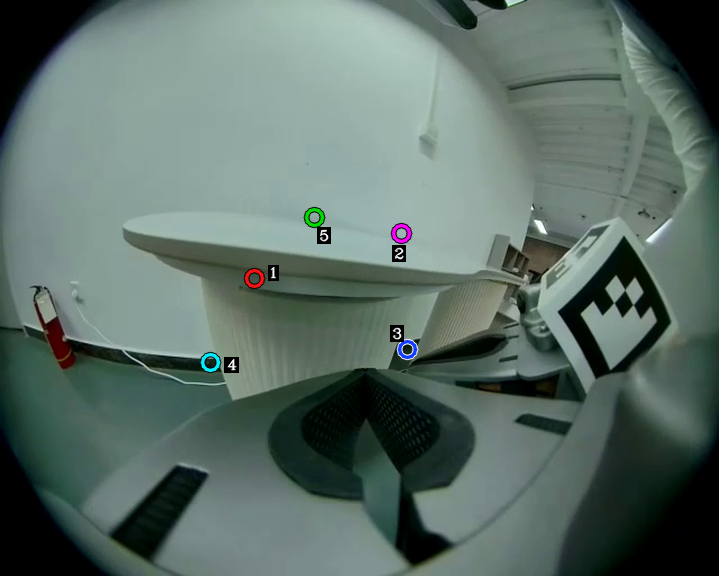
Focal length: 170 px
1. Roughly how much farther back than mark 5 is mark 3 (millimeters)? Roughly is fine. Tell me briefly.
566mm farther.
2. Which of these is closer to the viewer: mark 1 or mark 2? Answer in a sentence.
The nearer one is mark 1.
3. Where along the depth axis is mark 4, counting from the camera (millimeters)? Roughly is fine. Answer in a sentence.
It's roughly 614mm from the lens.
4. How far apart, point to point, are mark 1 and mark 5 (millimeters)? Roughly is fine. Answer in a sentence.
I'd say 627mm.
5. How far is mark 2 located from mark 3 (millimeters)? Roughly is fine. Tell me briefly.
roughly 828mm
